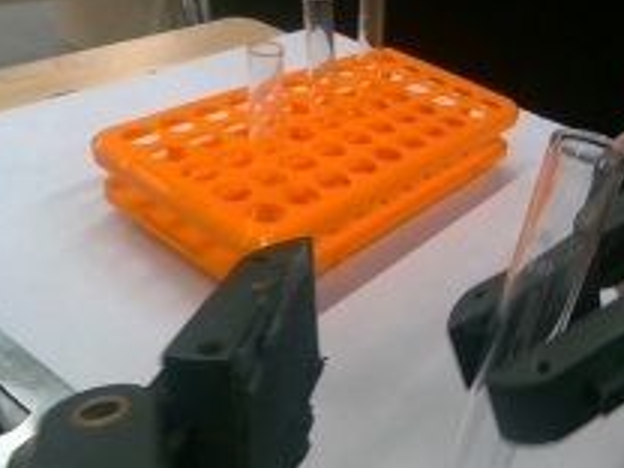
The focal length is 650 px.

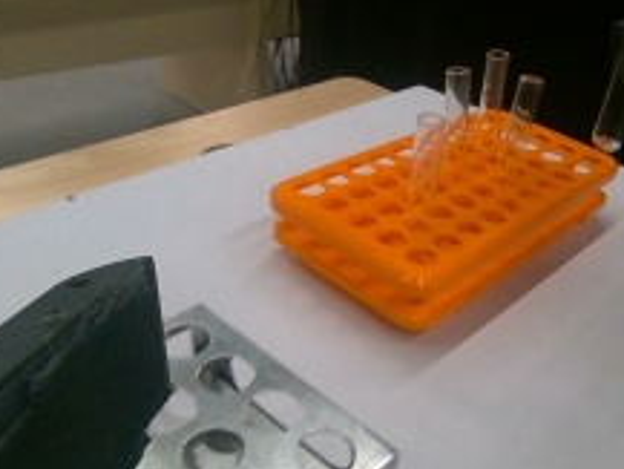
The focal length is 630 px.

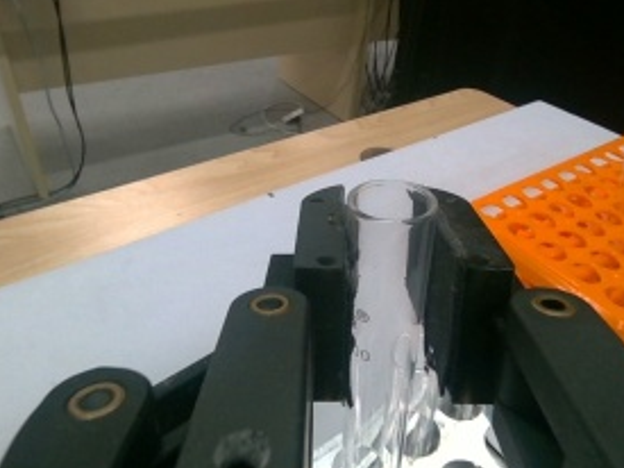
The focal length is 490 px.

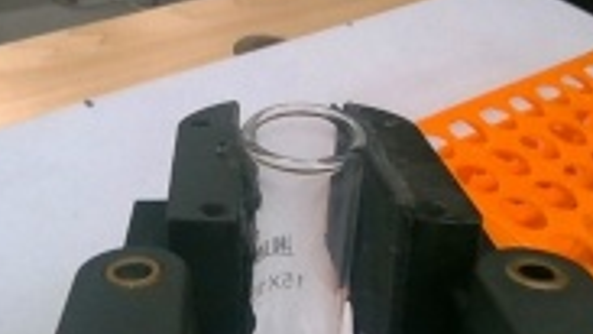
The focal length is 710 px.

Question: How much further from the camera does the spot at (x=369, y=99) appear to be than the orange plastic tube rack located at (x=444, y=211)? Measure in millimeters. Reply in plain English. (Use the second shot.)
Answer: It's 320 mm deeper.

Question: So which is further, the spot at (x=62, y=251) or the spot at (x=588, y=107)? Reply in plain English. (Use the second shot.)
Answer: Farther: the spot at (x=588, y=107)

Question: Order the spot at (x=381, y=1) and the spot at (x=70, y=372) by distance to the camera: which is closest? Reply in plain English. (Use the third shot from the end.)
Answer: Pretty sure it's the spot at (x=70, y=372).

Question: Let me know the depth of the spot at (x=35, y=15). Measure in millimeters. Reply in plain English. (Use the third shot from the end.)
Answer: Depth: 1552 mm.

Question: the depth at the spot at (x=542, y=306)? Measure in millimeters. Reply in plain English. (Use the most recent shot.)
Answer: 71 mm.

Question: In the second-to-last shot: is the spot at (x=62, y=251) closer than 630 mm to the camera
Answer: yes

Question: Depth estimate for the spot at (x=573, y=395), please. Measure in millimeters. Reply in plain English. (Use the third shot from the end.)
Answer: That's 309 mm.

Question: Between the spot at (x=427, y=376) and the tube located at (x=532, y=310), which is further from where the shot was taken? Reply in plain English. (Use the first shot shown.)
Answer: The spot at (x=427, y=376), it's more distant.

